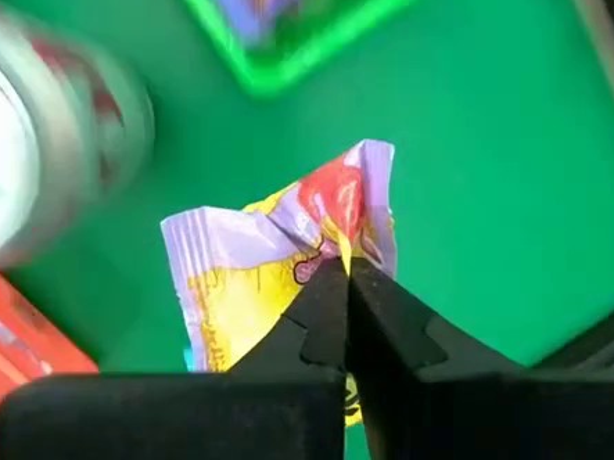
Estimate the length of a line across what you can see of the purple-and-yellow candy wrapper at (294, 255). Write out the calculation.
Physical span ~ 5.6 cm
Opposite edges: (180, 300), (391, 217)
Span in pixels = sqrt((391 - 180)**2 + (300 - 217)**2) = 227 px
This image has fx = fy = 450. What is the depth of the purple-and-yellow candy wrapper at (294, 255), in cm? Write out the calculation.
Depth = focal length * physical span / span in pixels = 450 * 5.6 / 227 = 11.1 cm
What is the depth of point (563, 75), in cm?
23.3
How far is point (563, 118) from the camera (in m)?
0.24
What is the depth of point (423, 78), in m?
0.22
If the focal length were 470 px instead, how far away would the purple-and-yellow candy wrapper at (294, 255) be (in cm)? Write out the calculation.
Depth = focal length * physical span / span in pixels = 470 * 5.6 / 227 = 11.6 cm
